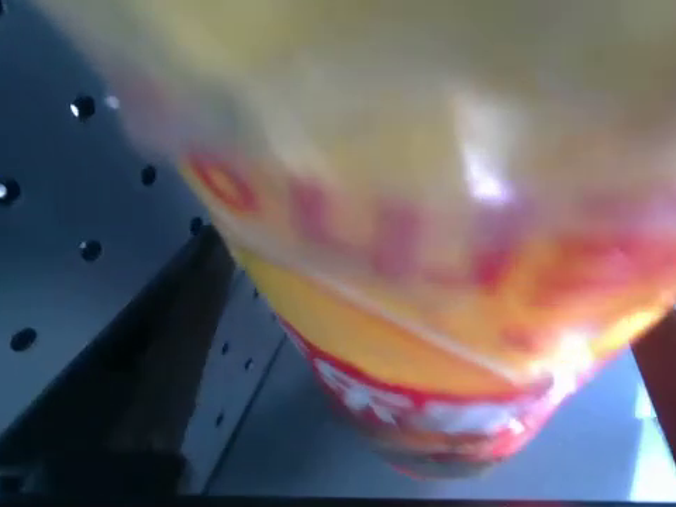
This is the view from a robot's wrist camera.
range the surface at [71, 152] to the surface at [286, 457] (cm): 14.0
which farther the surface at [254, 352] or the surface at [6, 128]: surface at [254, 352]
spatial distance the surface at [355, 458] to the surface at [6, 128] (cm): 16.2
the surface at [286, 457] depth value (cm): 19.3
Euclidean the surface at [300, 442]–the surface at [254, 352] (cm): 4.3
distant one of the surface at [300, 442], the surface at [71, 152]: surface at [300, 442]
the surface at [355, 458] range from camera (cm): 19.2
